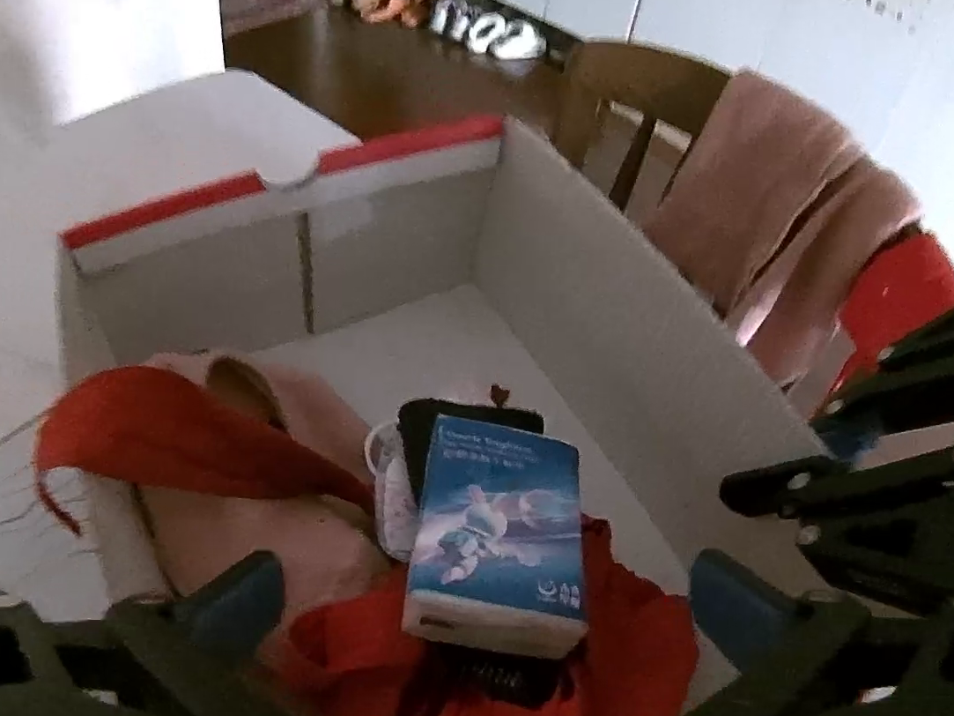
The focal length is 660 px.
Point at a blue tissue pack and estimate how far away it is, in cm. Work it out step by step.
Pixel: (501, 527)
Endpoints: (417, 525), (582, 553)
Apparent size = sqrt((582 - 417)**2 + (553 - 525)**2) = 167 px
True size ~ 5.0 cm
Distance from the camera = focal length * true size / apparent size = 660 * 5.0 / 167 = 19.8 cm
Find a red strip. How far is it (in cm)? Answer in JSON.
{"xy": [177, 436], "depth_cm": 19.2}
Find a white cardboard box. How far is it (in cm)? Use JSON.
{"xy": [634, 306], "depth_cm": 27.1}
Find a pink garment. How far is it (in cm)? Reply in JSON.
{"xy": [283, 518], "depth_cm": 22.6}
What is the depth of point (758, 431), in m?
0.23
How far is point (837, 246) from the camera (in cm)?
49.9
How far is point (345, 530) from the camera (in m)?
0.23
